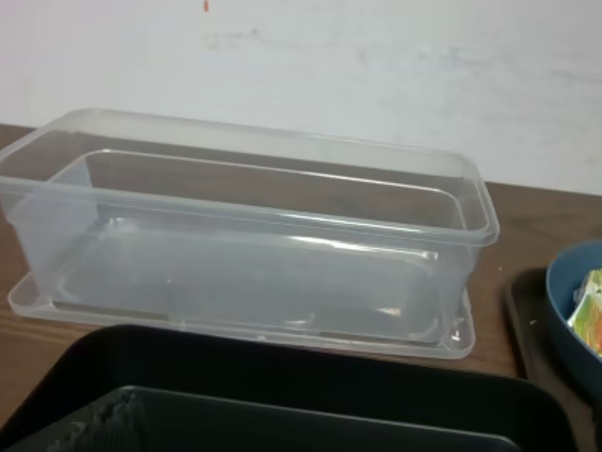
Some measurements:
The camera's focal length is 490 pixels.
Can you tell me which is farther away, pixel (176, 230) or pixel (249, 3)?
=> pixel (249, 3)
Quick check: how far is pixel (409, 392) from pixel (191, 346)?
=> 0.129 metres
For this photo, is pixel (380, 443) or pixel (185, 216) closer to the camera?
=> pixel (380, 443)
Distance, pixel (380, 443) to pixel (249, 3)?
=> 0.460 metres
